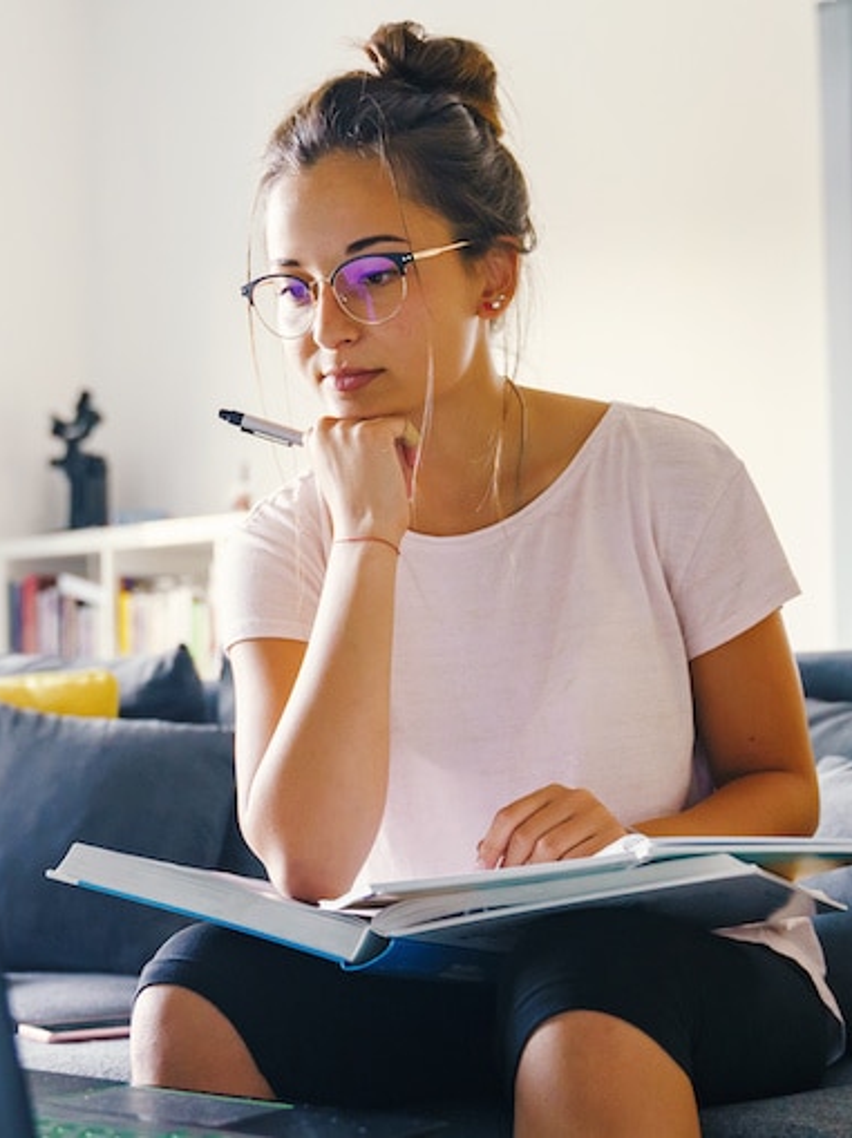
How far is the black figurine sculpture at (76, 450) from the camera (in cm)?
454.7
